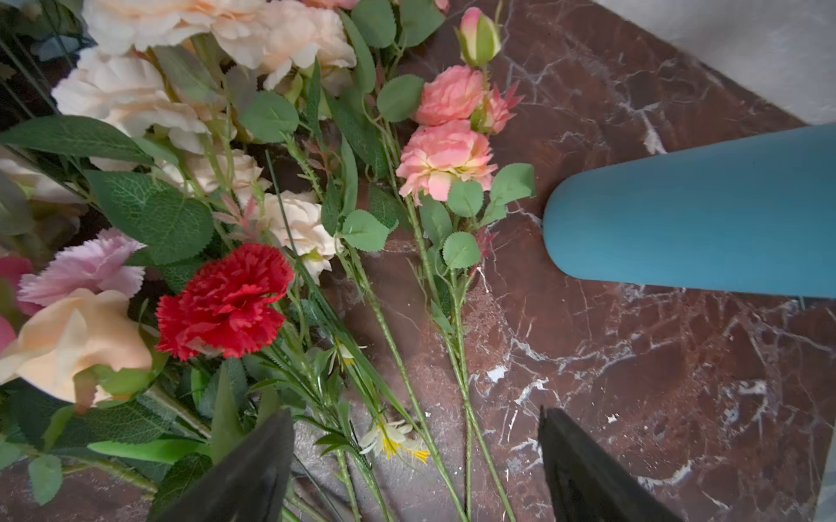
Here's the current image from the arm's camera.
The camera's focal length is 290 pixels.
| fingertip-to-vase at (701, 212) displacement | 16.3 centimetres right, then 3.6 centimetres up, then 9.7 centimetres forward |
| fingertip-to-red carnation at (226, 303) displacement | 9.3 centimetres left, then 0.5 centimetres up, then 5.7 centimetres forward |
